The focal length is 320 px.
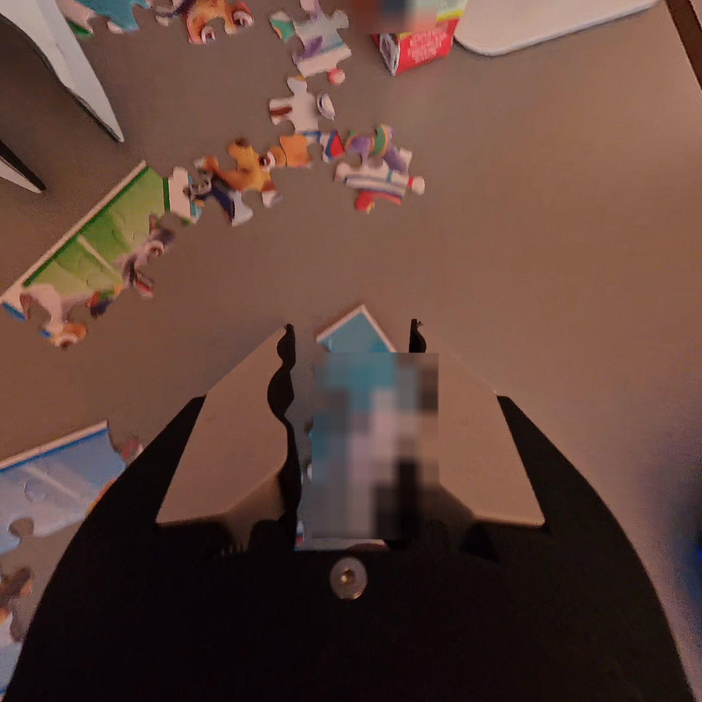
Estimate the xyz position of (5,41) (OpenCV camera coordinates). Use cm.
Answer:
(-17.8, -15.9, 16.8)

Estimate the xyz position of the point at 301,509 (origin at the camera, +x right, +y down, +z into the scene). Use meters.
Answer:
(-0.026, 0.084, 0.165)

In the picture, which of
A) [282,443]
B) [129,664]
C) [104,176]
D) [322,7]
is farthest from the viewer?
[322,7]

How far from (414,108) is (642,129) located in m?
0.15

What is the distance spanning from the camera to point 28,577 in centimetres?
14.8

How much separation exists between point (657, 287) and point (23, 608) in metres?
0.39

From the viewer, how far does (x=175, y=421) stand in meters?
0.08

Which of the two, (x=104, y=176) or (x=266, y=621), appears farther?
(x=104, y=176)

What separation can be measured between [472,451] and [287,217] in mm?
157

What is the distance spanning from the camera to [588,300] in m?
0.20

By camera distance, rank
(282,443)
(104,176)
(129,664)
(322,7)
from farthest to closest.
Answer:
(322,7) → (104,176) → (282,443) → (129,664)

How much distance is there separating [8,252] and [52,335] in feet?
0.15

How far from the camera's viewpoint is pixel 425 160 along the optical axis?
0.19m

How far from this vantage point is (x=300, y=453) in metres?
0.17

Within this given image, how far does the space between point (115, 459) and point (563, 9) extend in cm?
37.2

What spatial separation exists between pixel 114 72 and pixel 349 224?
147 millimetres

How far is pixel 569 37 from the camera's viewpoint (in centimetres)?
21.0

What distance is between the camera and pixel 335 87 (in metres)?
0.19

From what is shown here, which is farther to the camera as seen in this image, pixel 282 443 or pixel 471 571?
pixel 282 443

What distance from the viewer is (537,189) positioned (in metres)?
0.20

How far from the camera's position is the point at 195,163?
0.17m

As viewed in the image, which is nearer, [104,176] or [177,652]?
[177,652]

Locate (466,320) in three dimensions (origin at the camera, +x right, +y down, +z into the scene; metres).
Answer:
(0.067, -0.017, 0.186)
